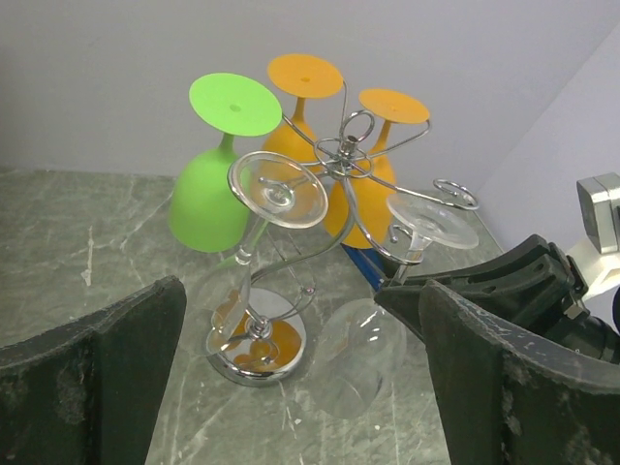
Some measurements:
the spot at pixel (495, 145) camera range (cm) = 94.7
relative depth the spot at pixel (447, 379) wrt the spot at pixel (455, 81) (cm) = -65.5
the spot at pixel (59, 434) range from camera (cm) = 7.8
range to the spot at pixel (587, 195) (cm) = 24.9
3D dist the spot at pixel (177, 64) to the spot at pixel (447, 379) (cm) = 60.4
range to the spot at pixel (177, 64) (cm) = 60.0
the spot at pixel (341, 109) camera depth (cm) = 74.6
